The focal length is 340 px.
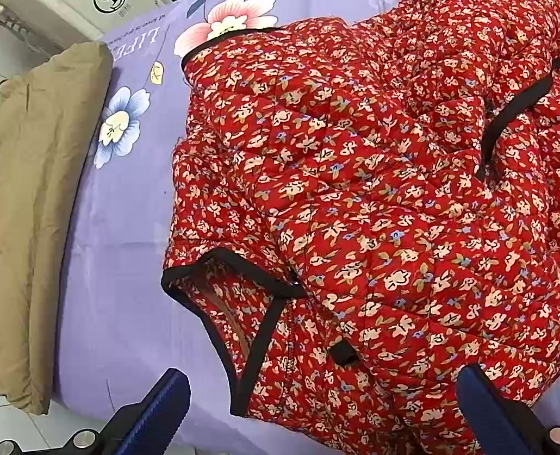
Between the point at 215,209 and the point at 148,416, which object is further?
the point at 215,209

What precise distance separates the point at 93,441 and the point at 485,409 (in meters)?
0.114

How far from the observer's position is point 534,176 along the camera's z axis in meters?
0.222

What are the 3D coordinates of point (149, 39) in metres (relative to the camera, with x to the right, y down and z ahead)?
(-0.239, -0.338, 0.494)

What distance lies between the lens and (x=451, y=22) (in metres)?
0.246

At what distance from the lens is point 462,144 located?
0.811 ft

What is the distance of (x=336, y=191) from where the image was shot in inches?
9.39

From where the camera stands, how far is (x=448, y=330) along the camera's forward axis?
18.5 centimetres

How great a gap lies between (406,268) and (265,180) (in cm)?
11.5

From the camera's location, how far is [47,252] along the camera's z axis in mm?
387

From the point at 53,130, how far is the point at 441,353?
1.794 feet

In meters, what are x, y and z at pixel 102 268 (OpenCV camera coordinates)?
(-0.237, 0.045, 0.397)

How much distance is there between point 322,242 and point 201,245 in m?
0.137

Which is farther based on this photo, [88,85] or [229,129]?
[88,85]

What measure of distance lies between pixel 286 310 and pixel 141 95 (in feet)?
1.285

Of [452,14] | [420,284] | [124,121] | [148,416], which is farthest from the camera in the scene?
[124,121]

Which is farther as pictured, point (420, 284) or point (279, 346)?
point (279, 346)

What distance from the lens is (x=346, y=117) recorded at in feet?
0.771

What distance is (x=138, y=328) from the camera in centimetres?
35.9

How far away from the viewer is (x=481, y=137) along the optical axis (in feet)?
0.805

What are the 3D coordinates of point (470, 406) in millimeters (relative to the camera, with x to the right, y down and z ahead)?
(61, 57, 84)

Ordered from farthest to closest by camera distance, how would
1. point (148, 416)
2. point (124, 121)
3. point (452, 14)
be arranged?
point (124, 121)
point (452, 14)
point (148, 416)

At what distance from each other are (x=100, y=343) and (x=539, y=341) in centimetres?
47.2
